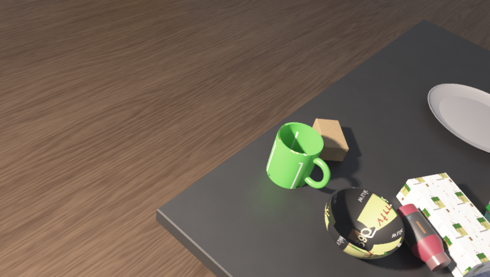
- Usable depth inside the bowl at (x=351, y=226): 0.052 m
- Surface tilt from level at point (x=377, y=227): 53 degrees
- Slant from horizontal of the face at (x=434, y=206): 1 degree
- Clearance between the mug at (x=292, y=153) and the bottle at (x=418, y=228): 0.108 m
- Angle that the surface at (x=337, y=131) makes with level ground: 0 degrees
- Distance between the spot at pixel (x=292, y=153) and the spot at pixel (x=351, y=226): 0.144 m
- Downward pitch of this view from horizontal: 43 degrees
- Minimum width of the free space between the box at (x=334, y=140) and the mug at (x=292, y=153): 0.036 m
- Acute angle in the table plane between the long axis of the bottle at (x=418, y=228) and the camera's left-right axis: 70 degrees
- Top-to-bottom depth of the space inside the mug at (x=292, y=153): 0.077 m
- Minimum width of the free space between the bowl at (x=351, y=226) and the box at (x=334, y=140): 0.106 m
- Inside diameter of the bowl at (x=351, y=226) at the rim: 0.106 m
